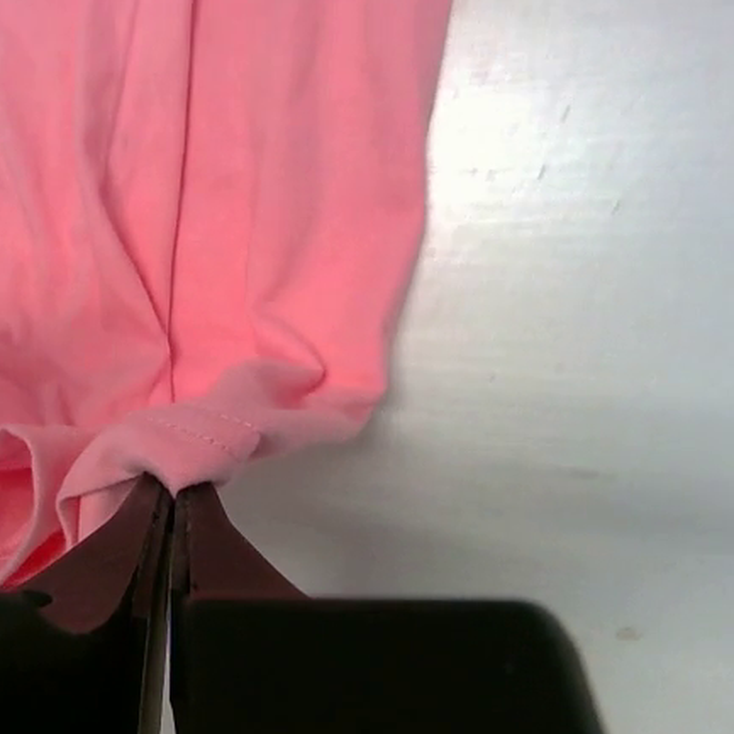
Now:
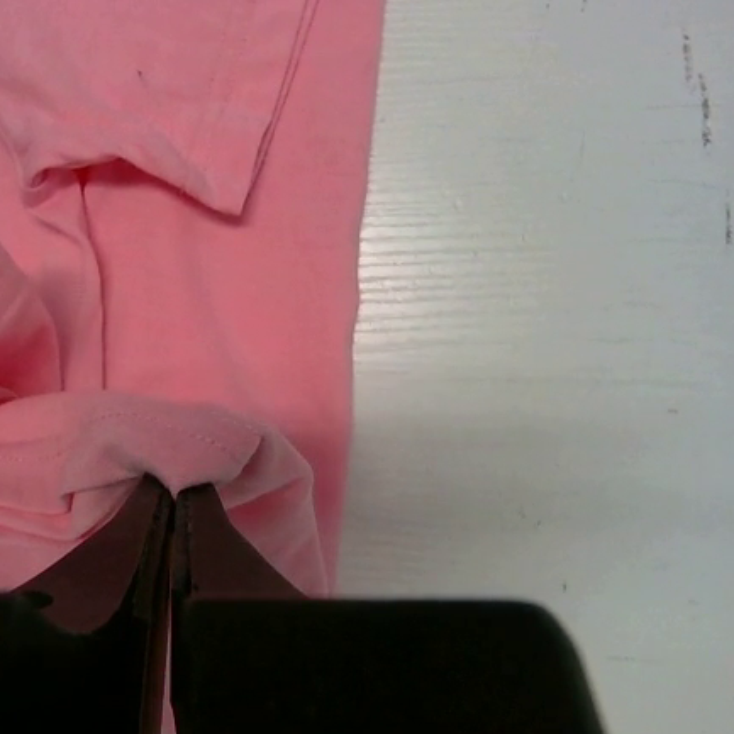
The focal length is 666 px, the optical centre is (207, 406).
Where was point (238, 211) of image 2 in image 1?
out of view
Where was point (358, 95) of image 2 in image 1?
out of view
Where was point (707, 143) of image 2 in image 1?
out of view
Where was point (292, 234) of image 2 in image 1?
out of view
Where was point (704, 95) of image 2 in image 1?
out of view
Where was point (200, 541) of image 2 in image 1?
on the gripper
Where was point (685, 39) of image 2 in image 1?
out of view
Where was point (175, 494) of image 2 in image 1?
on the gripper
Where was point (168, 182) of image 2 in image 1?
out of view
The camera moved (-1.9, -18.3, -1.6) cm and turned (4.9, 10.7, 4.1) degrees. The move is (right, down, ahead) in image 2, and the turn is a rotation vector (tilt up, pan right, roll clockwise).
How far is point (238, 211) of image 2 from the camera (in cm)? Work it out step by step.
Same point in image 1: out of view, so can't triangulate
Estimated depth ~ 22.9 cm
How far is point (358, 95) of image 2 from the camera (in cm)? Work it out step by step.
Same point in image 1: out of view, so can't triangulate
Estimated depth ~ 22.4 cm
